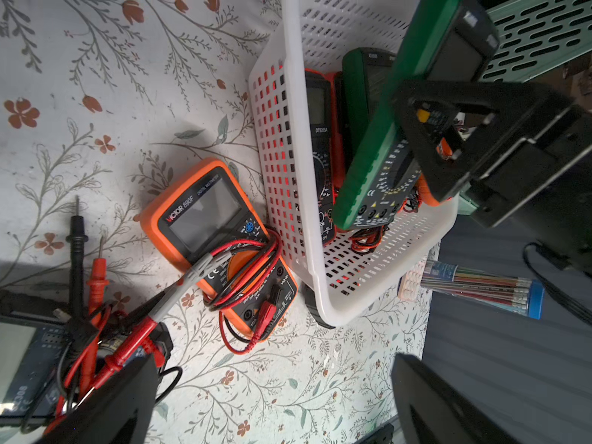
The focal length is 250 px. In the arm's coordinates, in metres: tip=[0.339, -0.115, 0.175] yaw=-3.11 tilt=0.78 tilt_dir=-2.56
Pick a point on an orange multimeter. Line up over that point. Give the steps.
Orange multimeter: at (202, 215)
Spot straight below the gripper: (173, 292)
Error right in the picture ≈ 0.029 m
Error up in the picture ≈ 0.048 m
Picture right, in the arm's axes = (cos(yaw), sin(yaw)) = (cos(-3.11), sin(-3.11)) = (-1.000, -0.032)
Picture up, in the arm's axes = (-sin(yaw), cos(yaw)) = (0.032, -1.000)
Move = error right · picture right + error up · picture up = 0.029 · (-1.000, -0.032) + 0.048 · (0.032, -1.000) = (-0.027, -0.049) m
Goal = tip + move = (0.339, -0.115) + (-0.027, -0.049) = (0.312, -0.164) m
Length of the move = √((-0.027)² + (-0.049)²) = 0.056 m
Already lined up (within 0.02 m)? 0.056 ≥ 0.02, so no
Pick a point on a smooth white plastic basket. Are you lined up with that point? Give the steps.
Smooth white plastic basket: at (322, 29)
Spot straight below the gripper: (173, 292)
Error right in the picture ≈ 0.132 m
Error up in the picture ≈ 0.202 m
Picture right, in the arm's axes = (cos(yaw), sin(yaw)) = (cos(-3.11), sin(-3.11)) = (-1.000, -0.032)
Picture up, in the arm's axes = (-sin(yaw), cos(yaw)) = (0.032, -1.000)
Move = error right · picture right + error up · picture up = 0.132 · (-1.000, -0.032) + 0.202 · (0.032, -1.000) = (-0.126, -0.206) m
Goal = tip + move = (0.339, -0.115) + (-0.126, -0.206) = (0.213, -0.321) m
Length of the move = √((-0.126)² + (-0.206)²) = 0.241 m
Lined up (within 0.02 m)? 0.241 ≥ 0.02, so no
